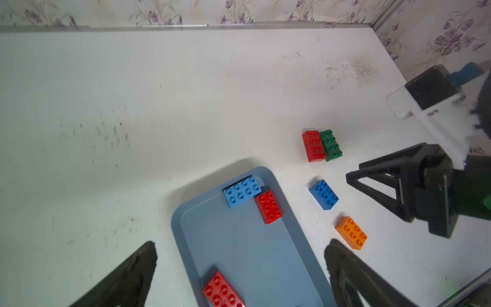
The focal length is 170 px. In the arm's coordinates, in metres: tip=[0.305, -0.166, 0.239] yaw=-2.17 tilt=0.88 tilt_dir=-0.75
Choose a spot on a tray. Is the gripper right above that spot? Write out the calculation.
Tray: at (226, 239)
Where the gripper would land: (219, 235)
Error right in the picture ≈ 0.013 m
Error up in the picture ≈ -0.006 m
Picture right, in the arm's axes = (cos(yaw), sin(yaw)) = (cos(-2.17), sin(-2.17)) = (-0.564, -0.826)
Picture up, in the arm's axes = (-sin(yaw), cos(yaw)) = (0.826, -0.564)
Move = error right × picture right + error up × picture up = 0.013 × (-0.564, -0.826) + (-0.006) × (0.826, -0.564) = (-0.012, -0.007) m
Goal = tip + move = (0.305, -0.166) + (-0.012, -0.007) = (0.293, -0.173) m
Distance to move = √((-0.012)² + (-0.007)²) = 0.014 m
Lined up (within 0.02 m)? 0.014 < 0.02, so yes
